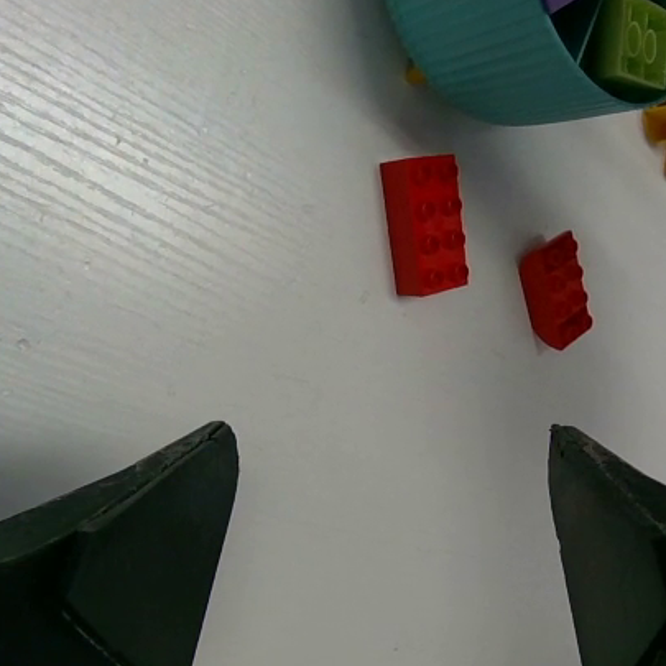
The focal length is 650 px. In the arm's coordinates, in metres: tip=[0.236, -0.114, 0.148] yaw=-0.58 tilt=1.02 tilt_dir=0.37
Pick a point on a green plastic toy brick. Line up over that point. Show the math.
Green plastic toy brick: pixel (635, 23)
Going straight down, the gripper lands at: (161, 379)
Offset right in the picture ≈ 0.156 m
Offset up in the picture ≈ 0.139 m
Picture right, in the arm's axes = (cos(yaw), sin(yaw)) = (cos(-0.58), sin(-0.58)) = (0.836, -0.548)
Picture up, in the arm's axes = (-sin(yaw), cos(yaw)) = (0.548, 0.836)
Move = offset right × picture right + offset up × picture up = 0.156 × (0.836, -0.548) + 0.139 × (0.548, 0.836) = (0.207, 0.031) m
New position = tip + move = (0.236, -0.114) + (0.207, 0.031) = (0.443, -0.083) m
Distance to move = √(0.207² + 0.031²) = 0.209 m
Lined up before the move (within 0.02 m)? 0.209 ≥ 0.02, so no
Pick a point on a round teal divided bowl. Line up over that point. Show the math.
Round teal divided bowl: pixel (476, 27)
Going straight down, the gripper lands at: (161, 379)
Offset right in the picture ≈ 0.100 m
Offset up in the picture ≈ 0.134 m
Picture right, in the arm's axes = (cos(yaw), sin(yaw)) = (cos(-0.58), sin(-0.58)) = (0.836, -0.548)
Picture up, in the arm's axes = (-sin(yaw), cos(yaw)) = (0.548, 0.836)
Move = offset right × picture right + offset up × picture up = 0.100 × (0.836, -0.548) + 0.134 × (0.548, 0.836) = (0.157, 0.057) m
New position = tip + move = (0.236, -0.114) + (0.157, 0.057) = (0.393, -0.057) m
Distance to move = √(0.157² + 0.057²) = 0.167 m
Lined up before the move (within 0.02 m)? 0.167 ≥ 0.02, so no
